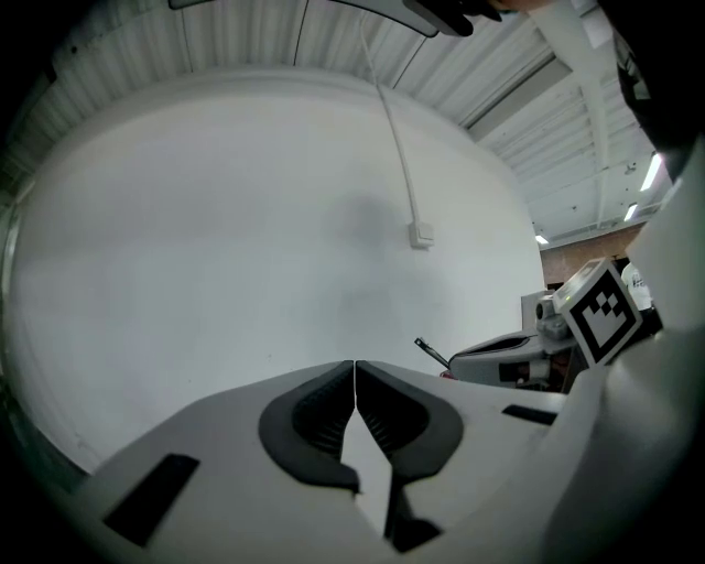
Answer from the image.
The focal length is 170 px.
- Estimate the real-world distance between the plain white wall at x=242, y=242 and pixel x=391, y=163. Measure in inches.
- 25.1 inches.
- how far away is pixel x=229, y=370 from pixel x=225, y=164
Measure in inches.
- 24.3 inches.
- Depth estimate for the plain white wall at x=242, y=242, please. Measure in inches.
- 15.5 inches.
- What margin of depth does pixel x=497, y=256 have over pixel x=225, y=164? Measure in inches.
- 16.7 inches.
